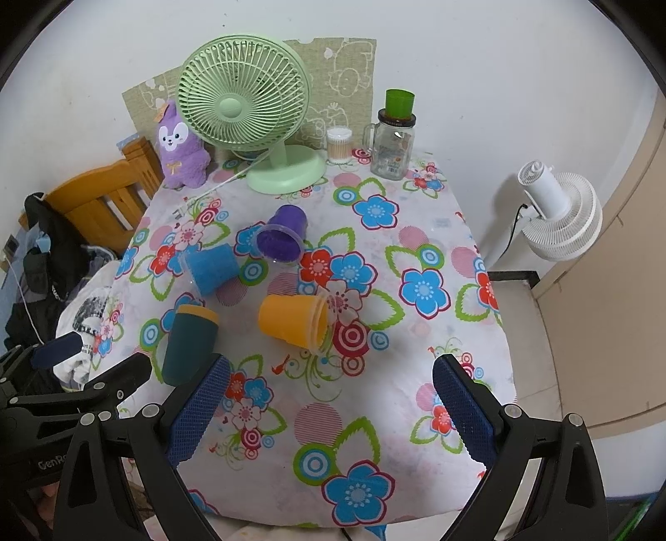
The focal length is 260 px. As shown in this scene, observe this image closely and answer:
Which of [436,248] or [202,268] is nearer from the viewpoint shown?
[202,268]

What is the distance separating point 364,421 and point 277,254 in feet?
0.906

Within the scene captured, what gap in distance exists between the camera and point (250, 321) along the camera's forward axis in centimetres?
35.4

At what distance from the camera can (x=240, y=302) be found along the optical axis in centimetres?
37.1

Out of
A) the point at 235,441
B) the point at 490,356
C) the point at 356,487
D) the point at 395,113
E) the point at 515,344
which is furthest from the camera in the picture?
the point at 515,344

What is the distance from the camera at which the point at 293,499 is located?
0.231 metres

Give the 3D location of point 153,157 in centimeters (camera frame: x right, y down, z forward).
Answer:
(-48.0, -34.5, 50.6)

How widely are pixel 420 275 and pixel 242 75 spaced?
0.398 metres

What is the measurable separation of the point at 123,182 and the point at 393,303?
79.0cm

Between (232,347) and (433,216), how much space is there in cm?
41.5

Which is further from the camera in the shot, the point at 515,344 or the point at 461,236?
the point at 515,344

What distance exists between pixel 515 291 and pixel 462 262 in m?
1.134

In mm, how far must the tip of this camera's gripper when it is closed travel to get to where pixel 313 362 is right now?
207

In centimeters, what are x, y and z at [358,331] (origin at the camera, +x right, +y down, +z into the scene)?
(3.7, 6.3, 34.3)

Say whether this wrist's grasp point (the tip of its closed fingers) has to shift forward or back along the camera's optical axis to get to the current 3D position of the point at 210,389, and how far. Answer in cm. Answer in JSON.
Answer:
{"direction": "back", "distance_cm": 3.7}

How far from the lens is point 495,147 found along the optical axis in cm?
53.7

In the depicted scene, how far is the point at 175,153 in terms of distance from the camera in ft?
1.453

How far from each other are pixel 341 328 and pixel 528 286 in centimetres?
143.0

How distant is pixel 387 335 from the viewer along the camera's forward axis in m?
0.338

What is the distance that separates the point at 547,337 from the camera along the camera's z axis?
1031mm

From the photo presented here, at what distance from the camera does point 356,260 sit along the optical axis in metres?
0.401

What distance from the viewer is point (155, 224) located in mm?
472

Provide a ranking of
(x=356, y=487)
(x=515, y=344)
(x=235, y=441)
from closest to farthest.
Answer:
1. (x=356, y=487)
2. (x=235, y=441)
3. (x=515, y=344)

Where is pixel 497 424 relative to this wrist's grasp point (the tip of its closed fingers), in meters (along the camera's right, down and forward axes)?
(0.052, 0.008, -0.069)

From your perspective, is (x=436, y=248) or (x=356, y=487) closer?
(x=356, y=487)

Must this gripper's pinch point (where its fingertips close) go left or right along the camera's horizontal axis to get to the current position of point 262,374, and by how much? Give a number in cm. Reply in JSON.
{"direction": "left", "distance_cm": 9.1}

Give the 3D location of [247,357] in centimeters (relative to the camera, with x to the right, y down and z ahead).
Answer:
(-11.4, 9.9, 32.8)
